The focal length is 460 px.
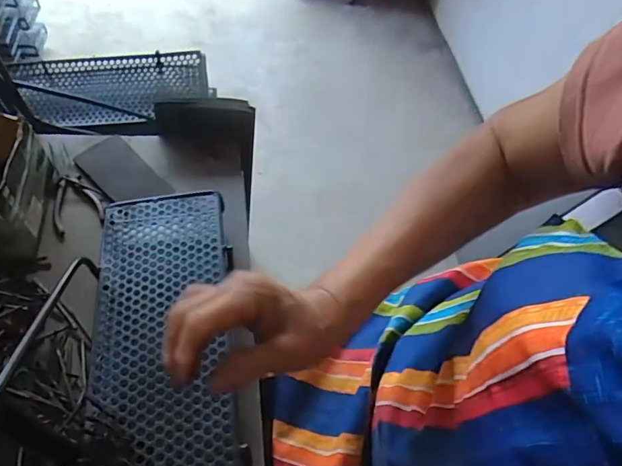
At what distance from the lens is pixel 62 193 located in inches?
24.89

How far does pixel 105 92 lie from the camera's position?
32.80 inches

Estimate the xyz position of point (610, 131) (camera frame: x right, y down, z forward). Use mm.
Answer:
(157, -53, 292)

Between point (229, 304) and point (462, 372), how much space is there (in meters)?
0.19

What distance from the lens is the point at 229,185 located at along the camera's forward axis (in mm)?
703

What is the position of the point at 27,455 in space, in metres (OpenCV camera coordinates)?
(-0.270, 0.212, 0.377)

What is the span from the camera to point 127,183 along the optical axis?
661 millimetres

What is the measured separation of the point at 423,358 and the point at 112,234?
36.8 cm

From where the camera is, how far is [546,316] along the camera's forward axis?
0.26 m

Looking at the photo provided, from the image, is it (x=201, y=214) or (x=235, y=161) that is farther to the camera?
(x=235, y=161)

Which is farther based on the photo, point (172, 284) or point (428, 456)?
point (172, 284)

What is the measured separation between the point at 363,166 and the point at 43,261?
1.26m

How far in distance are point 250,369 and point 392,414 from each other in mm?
175

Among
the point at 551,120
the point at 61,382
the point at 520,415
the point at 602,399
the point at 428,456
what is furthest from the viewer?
the point at 61,382

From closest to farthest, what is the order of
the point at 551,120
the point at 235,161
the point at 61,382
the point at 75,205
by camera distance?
the point at 551,120
the point at 61,382
the point at 75,205
the point at 235,161

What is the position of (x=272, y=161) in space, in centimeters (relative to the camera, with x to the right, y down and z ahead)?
(-14.0, -22.8, 151.8)

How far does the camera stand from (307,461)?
46.1cm

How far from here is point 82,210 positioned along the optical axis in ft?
2.06

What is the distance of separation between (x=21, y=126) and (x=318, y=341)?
1.618ft

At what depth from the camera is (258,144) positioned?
5.014 feet

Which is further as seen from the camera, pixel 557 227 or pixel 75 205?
pixel 75 205

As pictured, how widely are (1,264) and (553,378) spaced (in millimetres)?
633

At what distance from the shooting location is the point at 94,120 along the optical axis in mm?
812
